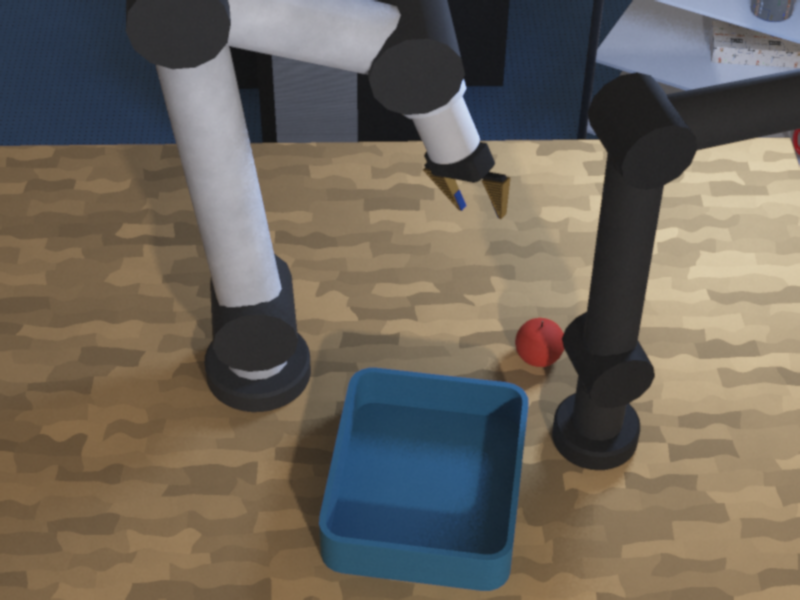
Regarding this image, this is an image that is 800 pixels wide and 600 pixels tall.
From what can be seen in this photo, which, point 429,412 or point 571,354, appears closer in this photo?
point 571,354

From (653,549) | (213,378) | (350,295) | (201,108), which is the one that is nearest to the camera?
(201,108)

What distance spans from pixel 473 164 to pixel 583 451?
1.277 ft

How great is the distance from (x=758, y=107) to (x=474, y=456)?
22.79 inches

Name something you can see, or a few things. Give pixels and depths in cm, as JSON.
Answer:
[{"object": "bin", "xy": [425, 479], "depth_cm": 187.6}]

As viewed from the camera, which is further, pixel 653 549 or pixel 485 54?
pixel 485 54

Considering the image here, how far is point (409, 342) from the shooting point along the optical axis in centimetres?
203.9

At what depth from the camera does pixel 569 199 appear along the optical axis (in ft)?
7.351

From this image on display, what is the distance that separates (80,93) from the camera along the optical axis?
359.3 centimetres

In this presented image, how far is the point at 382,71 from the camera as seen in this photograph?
1.648m

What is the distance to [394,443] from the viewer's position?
191.5 centimetres

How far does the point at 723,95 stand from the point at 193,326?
818 mm

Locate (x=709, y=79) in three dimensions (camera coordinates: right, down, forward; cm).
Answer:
(57.3, -40.8, 281.4)

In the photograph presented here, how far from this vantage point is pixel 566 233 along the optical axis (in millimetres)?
2190

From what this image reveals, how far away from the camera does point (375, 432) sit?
1927mm

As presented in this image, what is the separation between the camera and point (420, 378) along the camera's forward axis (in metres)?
1.914

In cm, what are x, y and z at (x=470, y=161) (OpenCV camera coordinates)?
(8.1, -15.9, 174.8)

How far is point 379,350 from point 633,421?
0.354m
